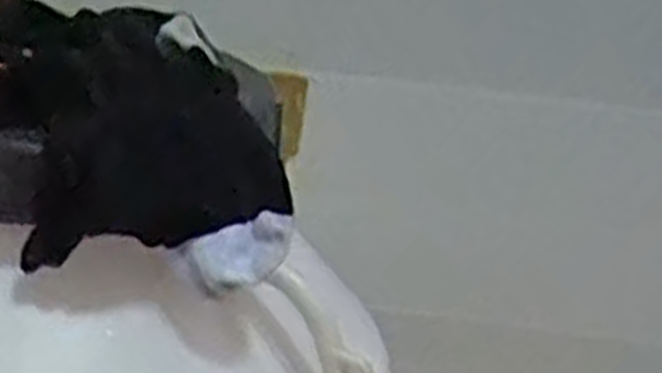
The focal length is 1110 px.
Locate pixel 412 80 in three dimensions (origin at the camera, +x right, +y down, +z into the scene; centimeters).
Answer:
(6.9, -9.0, 94.7)

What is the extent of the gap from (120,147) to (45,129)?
0.127ft

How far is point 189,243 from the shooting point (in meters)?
0.564

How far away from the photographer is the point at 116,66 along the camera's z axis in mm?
549

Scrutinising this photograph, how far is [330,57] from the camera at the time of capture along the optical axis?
3.232 ft

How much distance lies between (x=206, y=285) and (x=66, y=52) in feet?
0.456

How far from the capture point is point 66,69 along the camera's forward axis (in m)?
0.547

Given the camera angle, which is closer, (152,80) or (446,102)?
(152,80)

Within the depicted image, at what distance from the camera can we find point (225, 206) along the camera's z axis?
0.572 metres

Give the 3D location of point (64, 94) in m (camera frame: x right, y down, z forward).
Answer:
(-0.129, -0.045, 0.532)

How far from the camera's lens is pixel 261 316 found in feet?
2.125

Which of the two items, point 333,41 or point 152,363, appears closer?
point 152,363

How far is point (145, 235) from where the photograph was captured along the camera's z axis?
55.5 centimetres

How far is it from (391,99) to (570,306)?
9.41 inches

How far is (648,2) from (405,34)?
0.223m

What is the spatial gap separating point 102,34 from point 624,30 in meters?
0.424

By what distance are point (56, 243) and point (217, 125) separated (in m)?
0.102

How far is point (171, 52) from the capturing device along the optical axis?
1.928ft

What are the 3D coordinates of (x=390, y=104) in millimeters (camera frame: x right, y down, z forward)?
(51, -72, 977)

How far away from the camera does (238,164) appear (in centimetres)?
57.6
